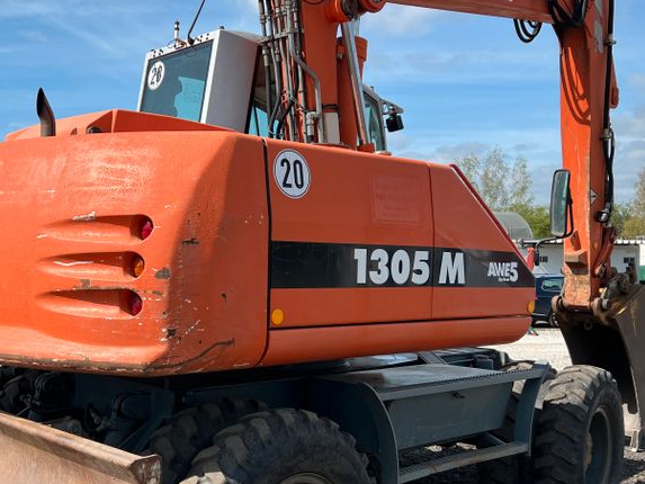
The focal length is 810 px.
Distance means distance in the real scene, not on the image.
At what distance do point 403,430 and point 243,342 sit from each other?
136cm

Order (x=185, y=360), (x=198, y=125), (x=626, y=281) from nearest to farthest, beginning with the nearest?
(x=185, y=360), (x=198, y=125), (x=626, y=281)

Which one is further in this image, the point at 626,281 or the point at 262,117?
the point at 626,281

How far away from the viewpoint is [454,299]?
4.45 metres

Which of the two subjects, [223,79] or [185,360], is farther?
[223,79]

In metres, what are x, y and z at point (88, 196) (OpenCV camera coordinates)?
(-0.98, -0.19, 3.34)

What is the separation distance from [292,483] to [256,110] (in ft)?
8.14

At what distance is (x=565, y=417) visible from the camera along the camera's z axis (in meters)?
5.23

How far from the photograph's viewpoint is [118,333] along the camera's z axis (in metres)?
3.14

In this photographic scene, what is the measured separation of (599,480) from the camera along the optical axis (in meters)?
5.68

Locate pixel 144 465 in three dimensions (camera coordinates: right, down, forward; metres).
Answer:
(-0.65, 0.82, 2.91)

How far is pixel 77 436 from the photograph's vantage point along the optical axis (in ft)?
10.9

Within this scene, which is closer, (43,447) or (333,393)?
(43,447)

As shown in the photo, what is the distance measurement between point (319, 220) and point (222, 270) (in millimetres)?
637

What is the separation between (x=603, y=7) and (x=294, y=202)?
507 cm

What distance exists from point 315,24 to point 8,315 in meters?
2.59

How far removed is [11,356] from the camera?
3414 mm

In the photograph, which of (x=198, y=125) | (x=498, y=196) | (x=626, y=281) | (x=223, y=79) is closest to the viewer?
(x=198, y=125)

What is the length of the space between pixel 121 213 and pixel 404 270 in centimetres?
152

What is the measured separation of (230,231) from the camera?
3256mm

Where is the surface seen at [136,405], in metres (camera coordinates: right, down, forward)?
(-0.92, 0.81, 3.95)

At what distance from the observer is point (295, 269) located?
3.54 meters

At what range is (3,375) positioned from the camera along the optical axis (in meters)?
4.89
